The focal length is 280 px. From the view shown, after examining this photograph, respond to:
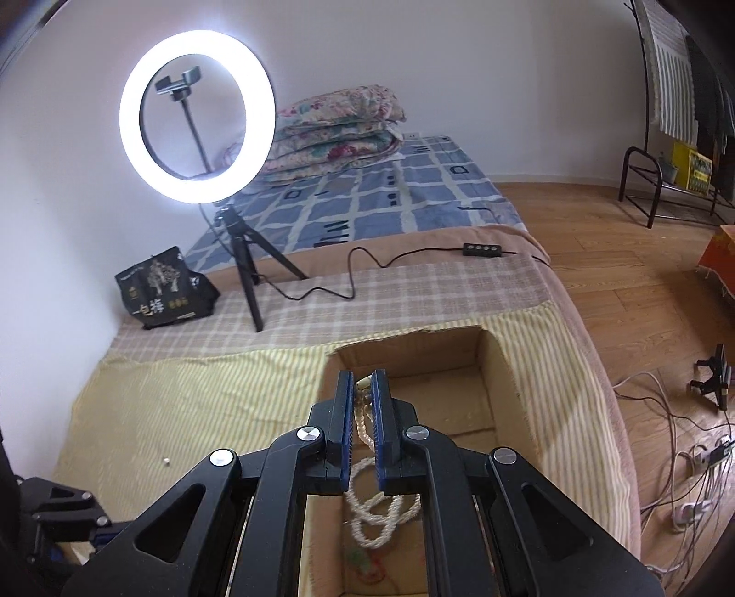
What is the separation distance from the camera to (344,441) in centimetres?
7.7

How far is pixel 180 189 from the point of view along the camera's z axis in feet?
1.074

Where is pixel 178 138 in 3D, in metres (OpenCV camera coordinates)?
(-0.672, -0.611, 0.736)

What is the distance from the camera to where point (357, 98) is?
2.612 ft

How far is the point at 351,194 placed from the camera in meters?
0.808

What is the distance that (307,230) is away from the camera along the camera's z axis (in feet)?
2.238

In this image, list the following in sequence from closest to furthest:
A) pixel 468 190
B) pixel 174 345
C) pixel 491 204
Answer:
pixel 174 345, pixel 491 204, pixel 468 190

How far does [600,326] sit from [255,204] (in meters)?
1.243

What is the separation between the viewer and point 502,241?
45.8 centimetres

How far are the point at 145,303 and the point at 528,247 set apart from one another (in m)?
0.763

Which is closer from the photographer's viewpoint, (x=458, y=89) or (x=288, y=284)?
(x=288, y=284)

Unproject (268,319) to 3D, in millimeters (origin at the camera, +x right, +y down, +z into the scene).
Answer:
(-153, 23, 446)

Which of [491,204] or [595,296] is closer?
[491,204]

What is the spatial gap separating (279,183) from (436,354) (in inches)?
40.23

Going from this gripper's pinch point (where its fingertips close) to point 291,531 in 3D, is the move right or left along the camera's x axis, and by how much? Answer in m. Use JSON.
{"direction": "left", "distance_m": 0.016}

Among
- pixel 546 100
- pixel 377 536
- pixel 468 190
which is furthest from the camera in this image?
pixel 546 100

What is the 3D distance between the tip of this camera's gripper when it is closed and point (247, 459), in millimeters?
70

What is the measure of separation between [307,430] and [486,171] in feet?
5.554

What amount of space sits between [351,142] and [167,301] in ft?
2.764

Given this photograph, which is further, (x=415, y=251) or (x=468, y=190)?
(x=468, y=190)

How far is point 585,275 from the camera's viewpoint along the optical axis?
768mm

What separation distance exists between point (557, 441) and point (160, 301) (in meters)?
0.675

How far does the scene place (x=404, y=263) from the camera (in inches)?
18.49

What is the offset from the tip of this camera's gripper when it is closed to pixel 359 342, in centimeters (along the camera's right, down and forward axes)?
(-0.4, 0.1, 15.3)

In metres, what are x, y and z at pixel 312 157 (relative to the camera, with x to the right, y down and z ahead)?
(-0.190, -0.570, 0.974)

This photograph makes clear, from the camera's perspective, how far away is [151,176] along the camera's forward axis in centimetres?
30.3

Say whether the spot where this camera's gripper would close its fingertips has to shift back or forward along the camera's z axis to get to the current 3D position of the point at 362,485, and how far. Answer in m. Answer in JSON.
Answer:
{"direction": "forward", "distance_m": 0.101}
